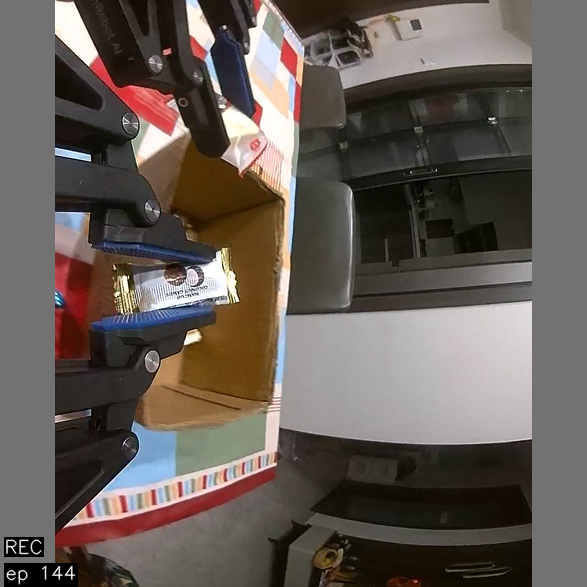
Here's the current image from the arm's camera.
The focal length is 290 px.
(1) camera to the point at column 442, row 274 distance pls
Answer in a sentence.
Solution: Relative to the camera, the point at column 442, row 274 sits at a depth of 4.4 feet.
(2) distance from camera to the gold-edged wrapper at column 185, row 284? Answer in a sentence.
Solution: From the viewpoint of this photo, the gold-edged wrapper at column 185, row 284 is 0.4 feet away.
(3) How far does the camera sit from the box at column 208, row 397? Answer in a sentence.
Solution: The depth of the box at column 208, row 397 is 1.0 feet.
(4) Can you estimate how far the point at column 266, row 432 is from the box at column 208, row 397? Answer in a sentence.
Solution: The box at column 208, row 397 and the point at column 266, row 432 sit about 0.9 feet from each other.
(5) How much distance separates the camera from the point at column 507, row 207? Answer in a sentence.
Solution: The image puts the point at column 507, row 207 at a depth of 9.0 feet.
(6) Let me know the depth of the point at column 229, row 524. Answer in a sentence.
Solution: The depth at the point at column 229, row 524 is 4.2 feet.
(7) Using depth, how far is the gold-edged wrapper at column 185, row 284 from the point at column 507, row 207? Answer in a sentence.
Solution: Between the gold-edged wrapper at column 185, row 284 and the point at column 507, row 207, the distance is 12.8 feet.
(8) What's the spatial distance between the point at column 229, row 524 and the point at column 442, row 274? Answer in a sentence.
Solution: A string stretched from the point at column 229, row 524 to the point at column 442, row 274 would measure 6.1 feet.
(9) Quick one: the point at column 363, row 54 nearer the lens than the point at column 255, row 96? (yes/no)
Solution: No.
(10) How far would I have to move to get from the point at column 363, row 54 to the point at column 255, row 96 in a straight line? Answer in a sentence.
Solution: The straight-line distance between the point at column 363, row 54 and the point at column 255, row 96 is 5.9 feet.
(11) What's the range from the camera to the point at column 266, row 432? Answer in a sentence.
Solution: The z-distance from the camera to the point at column 266, row 432 is 1.7 feet.
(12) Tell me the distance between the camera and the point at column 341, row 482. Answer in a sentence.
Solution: The image puts the point at column 341, row 482 at a depth of 9.2 feet.
